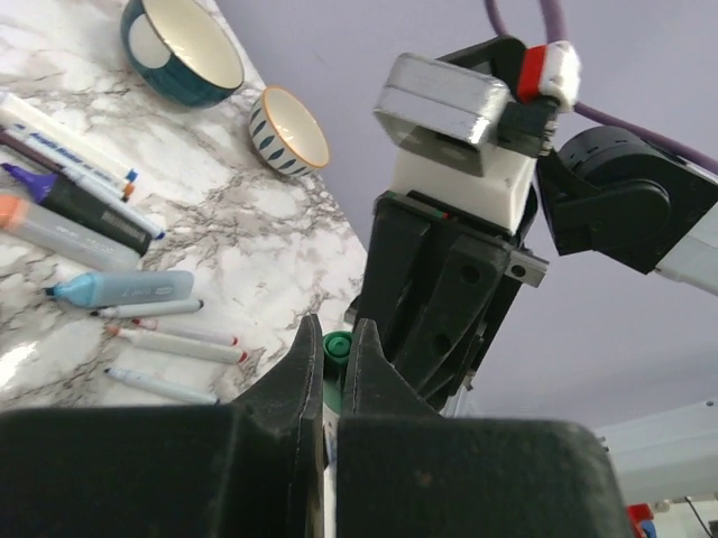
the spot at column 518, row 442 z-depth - 3.2 cm
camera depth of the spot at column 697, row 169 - 22.1 cm
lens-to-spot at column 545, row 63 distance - 14.1 cm
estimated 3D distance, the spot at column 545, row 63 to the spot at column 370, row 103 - 52.8 cm
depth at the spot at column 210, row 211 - 41.9 cm
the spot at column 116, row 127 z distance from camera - 36.8 cm
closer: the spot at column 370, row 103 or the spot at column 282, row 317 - The spot at column 282, row 317
